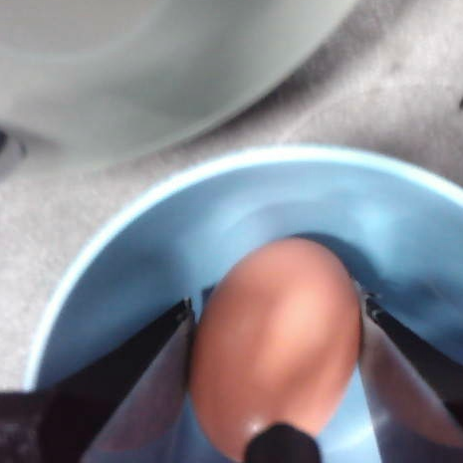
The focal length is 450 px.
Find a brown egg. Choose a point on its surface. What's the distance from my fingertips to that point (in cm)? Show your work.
Where the fingertips would meet: pixel (275, 309), depth ≈ 13.4 cm
Brown egg: pixel (278, 339), depth ≈ 10.4 cm
Ahead = object depth − fingertip depth = 10.4 − 13.4 = -3.0 cm
Right of the fingertips ≈ 0.1 cm
Down from the fingertips ≈ 0.1 cm
Total distance = √(ahead² + right² + down²) = √((-3.0)² + 0.1² + 0.1²) = 3.0 cm
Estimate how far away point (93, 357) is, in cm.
10.6
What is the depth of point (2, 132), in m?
0.080
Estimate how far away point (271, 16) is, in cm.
9.6
